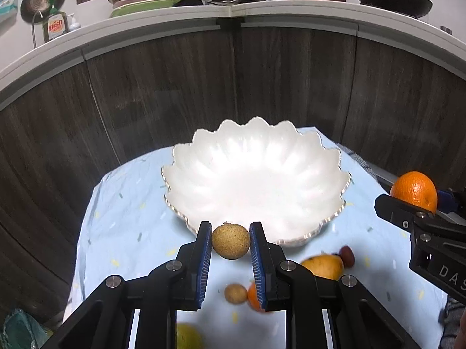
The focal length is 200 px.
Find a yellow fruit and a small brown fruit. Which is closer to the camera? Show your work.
Yellow fruit: at (329, 266), depth ≈ 19.9 cm
Small brown fruit: at (230, 239), depth ≈ 10.7 cm
Depths: 10.7 < 19.9
Answer: small brown fruit
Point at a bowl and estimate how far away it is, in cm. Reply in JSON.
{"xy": [275, 175], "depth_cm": 37.0}
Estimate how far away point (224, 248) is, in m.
0.108
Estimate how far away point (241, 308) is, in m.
0.203
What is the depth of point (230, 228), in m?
0.113
